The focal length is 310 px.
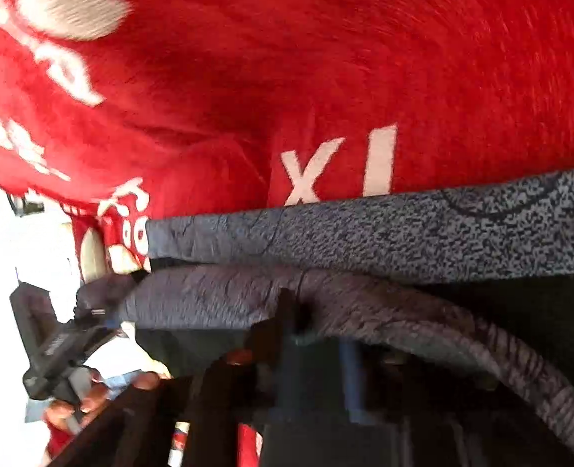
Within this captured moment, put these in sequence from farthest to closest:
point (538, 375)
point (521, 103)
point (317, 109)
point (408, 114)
point (317, 109) > point (408, 114) > point (521, 103) > point (538, 375)

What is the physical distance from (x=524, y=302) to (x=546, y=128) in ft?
0.200

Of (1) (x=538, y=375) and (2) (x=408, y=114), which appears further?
(2) (x=408, y=114)

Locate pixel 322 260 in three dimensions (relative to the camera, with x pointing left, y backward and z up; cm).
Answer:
(-1.7, -14.8, -1.3)

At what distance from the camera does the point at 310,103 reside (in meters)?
0.157

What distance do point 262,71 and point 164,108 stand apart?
0.070 metres

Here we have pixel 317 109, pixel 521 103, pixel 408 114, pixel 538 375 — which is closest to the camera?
pixel 538 375

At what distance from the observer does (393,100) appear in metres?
0.122

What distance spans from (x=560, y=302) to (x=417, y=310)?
50 millimetres

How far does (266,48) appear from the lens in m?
0.109

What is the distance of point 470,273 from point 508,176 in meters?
0.038

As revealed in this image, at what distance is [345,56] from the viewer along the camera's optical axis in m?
0.115

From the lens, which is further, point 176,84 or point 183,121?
point 183,121

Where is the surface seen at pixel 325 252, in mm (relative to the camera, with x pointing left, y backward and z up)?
(-18, -146, -9)

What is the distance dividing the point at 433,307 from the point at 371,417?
4.5 centimetres

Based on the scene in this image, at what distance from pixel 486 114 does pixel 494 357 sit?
0.279ft

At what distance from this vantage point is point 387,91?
123mm

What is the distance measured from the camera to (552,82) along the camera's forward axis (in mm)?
68

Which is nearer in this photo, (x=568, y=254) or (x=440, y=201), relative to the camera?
(x=568, y=254)

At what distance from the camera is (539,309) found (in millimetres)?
73

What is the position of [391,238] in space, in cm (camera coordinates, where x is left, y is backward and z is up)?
(-4.1, -11.7, -0.2)

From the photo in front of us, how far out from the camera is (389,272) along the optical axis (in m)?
0.119

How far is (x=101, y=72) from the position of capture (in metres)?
0.114
